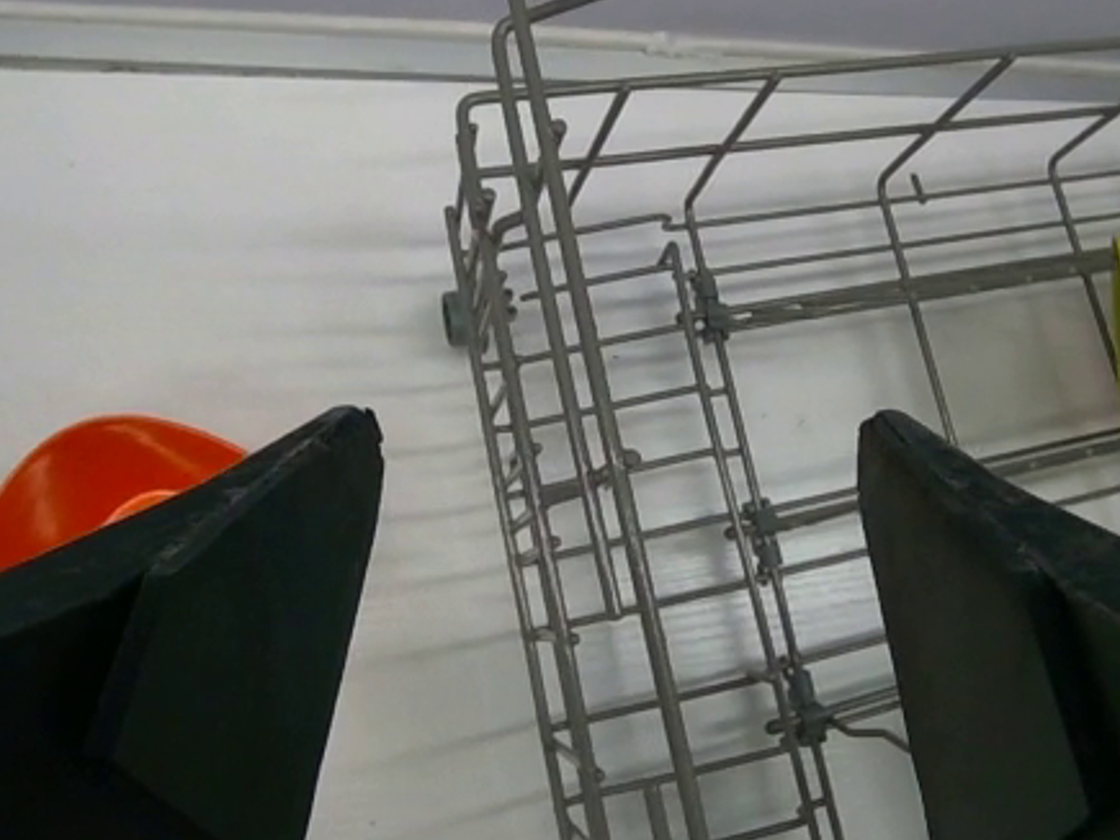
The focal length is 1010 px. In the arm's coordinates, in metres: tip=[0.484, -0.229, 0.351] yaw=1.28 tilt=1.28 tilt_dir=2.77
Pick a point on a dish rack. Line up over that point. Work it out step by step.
Dish rack: pixel (714, 266)
Where the gripper would land: (462, 615)
Offset right in the picture ≈ 0.118 m
Offset up in the picture ≈ 0.176 m
Picture right, in the arm's axes = (cos(yaw), sin(yaw)) = (cos(1.28), sin(1.28)) = (0.287, 0.958)
Picture up, in the arm's axes = (-sin(yaw), cos(yaw)) = (-0.958, 0.287)
Move = offset right × picture right + offset up × picture up = 0.118 × (0.287, 0.958) + 0.176 × (-0.958, 0.287) = (-0.135, 0.164) m
Goal = tip + move = (0.484, -0.229) + (-0.135, 0.164) = (0.349, -0.065) m
Length of the move = √((-0.135)² + 0.164²) = 0.212 m
Lined up before moving (within 0.02 m)? 0.212 ≥ 0.02, so no
